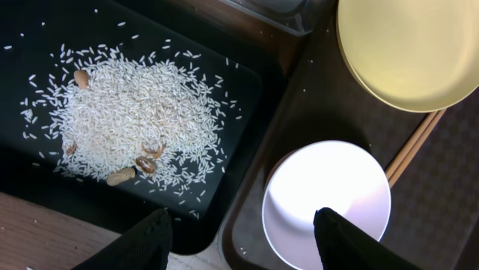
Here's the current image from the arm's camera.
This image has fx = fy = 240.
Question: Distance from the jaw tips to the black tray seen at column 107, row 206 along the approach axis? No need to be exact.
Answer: 4 in.

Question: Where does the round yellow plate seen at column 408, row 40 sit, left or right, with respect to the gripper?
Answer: Right.

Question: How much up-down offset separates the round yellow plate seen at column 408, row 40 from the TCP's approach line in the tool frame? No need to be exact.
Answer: 2 in up.

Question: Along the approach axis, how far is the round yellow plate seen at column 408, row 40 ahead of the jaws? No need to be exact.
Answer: 8 in.

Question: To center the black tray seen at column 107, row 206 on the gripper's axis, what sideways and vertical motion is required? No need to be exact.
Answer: 5 in to the left and 3 in down.

